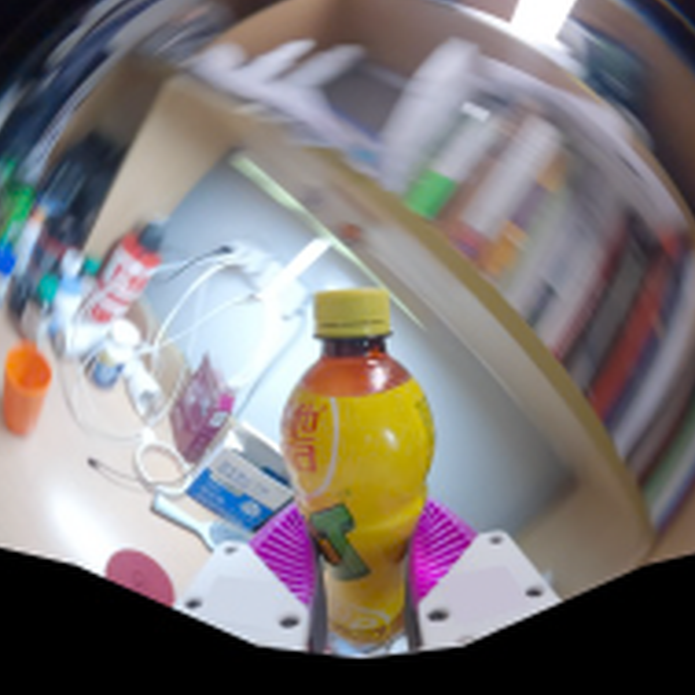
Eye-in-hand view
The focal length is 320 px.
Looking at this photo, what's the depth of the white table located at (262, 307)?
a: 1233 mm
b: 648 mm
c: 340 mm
b
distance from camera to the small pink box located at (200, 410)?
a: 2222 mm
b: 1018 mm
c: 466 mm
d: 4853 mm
c
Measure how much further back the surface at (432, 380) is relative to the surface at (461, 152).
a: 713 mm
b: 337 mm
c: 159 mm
b
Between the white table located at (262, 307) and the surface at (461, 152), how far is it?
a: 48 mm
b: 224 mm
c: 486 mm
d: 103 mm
c
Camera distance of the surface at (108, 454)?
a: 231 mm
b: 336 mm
b
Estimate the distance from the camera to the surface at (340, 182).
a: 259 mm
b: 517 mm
a
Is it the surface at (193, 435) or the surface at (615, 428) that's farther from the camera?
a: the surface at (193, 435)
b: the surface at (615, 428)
a
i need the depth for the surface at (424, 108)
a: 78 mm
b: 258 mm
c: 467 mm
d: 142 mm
b
